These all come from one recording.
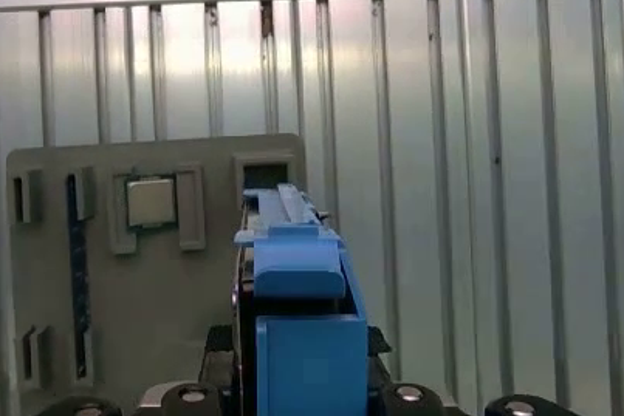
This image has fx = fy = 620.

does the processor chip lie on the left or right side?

left

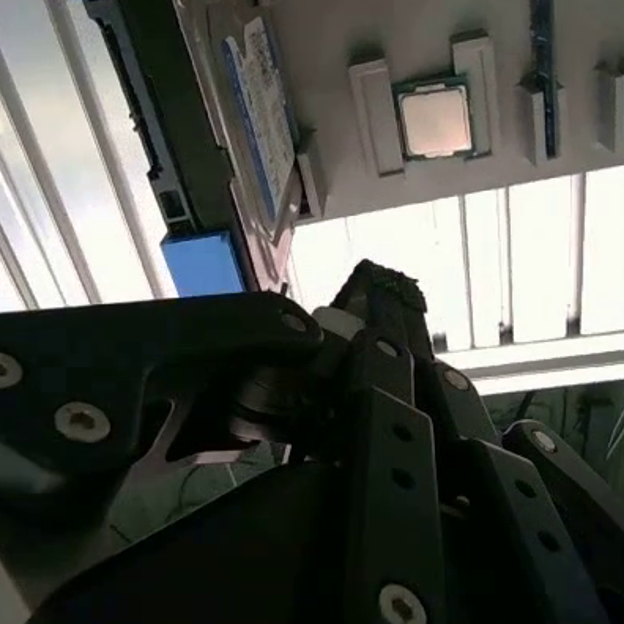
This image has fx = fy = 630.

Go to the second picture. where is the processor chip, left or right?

right

